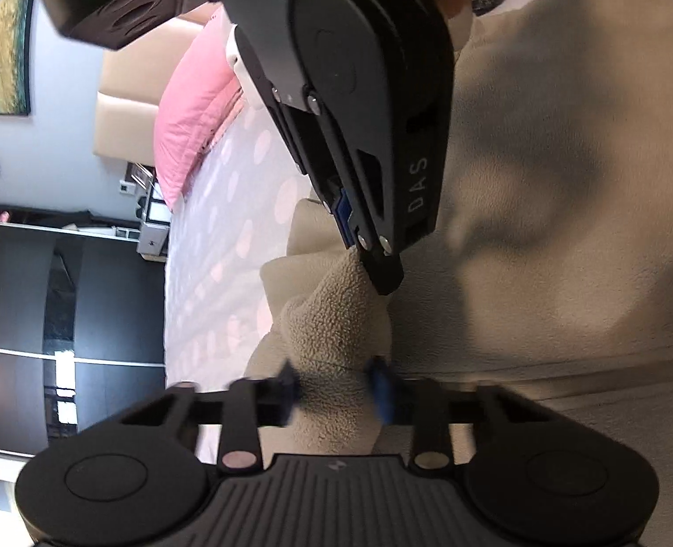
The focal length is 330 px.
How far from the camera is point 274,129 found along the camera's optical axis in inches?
18.62

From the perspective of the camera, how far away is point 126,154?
138.1cm

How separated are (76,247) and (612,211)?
262.9cm

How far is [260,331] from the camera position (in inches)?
16.33

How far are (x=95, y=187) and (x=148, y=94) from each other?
1038 millimetres

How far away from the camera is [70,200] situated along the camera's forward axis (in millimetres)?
1735

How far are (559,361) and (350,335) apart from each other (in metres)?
0.10

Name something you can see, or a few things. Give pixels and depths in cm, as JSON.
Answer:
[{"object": "nightstand", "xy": [152, 230], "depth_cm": 157.8}, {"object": "headboard", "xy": [119, 120], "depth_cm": 114.9}, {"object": "pink pillow", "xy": [193, 107], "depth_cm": 77.5}, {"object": "bunched sleeve", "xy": [331, 326], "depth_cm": 13.4}]

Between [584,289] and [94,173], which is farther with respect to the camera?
[94,173]

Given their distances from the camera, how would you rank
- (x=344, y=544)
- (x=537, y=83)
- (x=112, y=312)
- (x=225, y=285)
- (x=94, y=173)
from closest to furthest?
(x=344, y=544)
(x=537, y=83)
(x=225, y=285)
(x=94, y=173)
(x=112, y=312)

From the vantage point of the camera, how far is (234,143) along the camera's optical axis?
0.66m

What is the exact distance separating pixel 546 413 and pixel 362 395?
0.08m

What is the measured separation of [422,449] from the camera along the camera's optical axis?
63mm

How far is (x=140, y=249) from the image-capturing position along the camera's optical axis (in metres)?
1.82

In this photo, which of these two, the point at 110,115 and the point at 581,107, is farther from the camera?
the point at 110,115

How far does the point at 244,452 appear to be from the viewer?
0.199 ft

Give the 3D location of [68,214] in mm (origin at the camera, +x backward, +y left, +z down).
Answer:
(-1815, 1997, -460)

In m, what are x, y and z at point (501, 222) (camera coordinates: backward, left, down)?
(-0.147, -0.082, -0.026)
